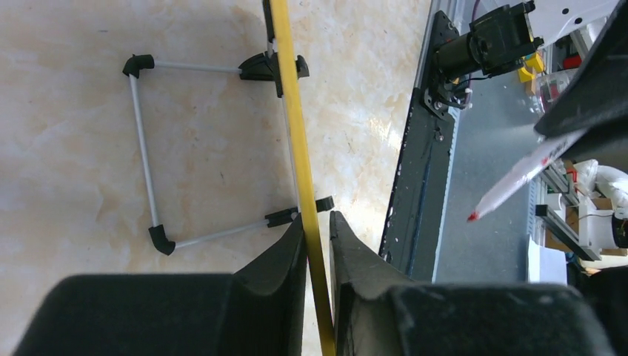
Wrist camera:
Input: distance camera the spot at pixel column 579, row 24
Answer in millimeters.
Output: The spot at pixel column 579, row 24 sits about 393 millimetres away.
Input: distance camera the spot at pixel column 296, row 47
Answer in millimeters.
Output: The spot at pixel column 296, row 47 sits about 364 millimetres away.
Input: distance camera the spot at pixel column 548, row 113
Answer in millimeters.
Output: The spot at pixel column 548, row 113 sits about 152 millimetres away.
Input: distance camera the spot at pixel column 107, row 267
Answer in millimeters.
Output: The spot at pixel column 107, row 267 sits about 232 millimetres away.
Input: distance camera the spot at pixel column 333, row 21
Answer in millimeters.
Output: The spot at pixel column 333, row 21 sits about 406 millimetres away.
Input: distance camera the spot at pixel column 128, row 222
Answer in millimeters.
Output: The spot at pixel column 128, row 222 sits about 244 millimetres away.
